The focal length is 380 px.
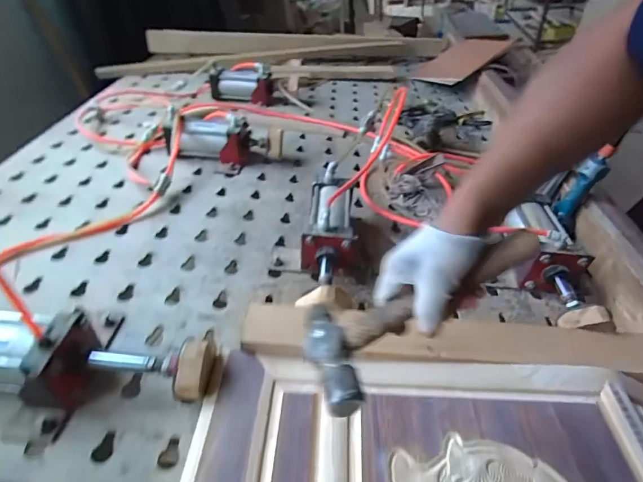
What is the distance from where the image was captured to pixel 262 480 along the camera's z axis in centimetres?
45.7

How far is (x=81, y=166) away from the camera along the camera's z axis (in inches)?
40.28

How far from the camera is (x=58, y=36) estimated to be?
5.243 feet

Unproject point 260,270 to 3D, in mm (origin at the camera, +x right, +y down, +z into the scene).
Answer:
(-124, 60, 768)

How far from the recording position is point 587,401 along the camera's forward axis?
0.512 meters

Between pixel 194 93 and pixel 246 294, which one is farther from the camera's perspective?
pixel 194 93

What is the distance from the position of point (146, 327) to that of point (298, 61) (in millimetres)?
1434

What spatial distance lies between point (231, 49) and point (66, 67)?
772mm

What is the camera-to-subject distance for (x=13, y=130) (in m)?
1.787

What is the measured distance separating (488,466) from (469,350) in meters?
0.150

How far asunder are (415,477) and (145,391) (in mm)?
396

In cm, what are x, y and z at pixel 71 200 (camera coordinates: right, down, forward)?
(-60.6, -9.9, 92.0)

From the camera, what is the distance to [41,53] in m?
1.628

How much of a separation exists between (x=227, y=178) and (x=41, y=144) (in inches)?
21.93

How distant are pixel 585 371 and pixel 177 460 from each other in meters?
0.577

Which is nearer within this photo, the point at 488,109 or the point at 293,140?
the point at 293,140

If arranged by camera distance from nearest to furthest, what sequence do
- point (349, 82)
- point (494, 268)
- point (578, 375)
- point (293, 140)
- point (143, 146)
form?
point (494, 268), point (578, 375), point (143, 146), point (293, 140), point (349, 82)

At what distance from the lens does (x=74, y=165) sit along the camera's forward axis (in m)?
1.028

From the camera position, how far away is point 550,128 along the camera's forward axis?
13.41 inches

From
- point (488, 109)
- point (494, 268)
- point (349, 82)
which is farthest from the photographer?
point (349, 82)

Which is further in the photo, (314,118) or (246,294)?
(314,118)

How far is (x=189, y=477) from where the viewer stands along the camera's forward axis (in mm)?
453

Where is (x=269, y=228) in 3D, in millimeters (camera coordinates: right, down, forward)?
(-121, -28, 872)
